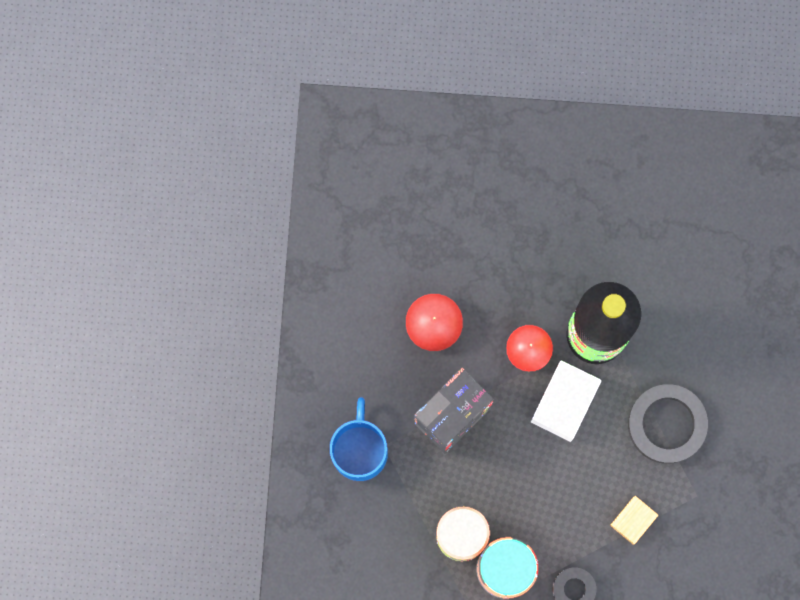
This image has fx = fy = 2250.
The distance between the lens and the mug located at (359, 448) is 3.29m.
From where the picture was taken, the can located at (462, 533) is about 3.17m away.
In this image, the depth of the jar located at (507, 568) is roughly 3.14m.
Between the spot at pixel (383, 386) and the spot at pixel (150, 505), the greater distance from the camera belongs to the spot at pixel (150, 505).
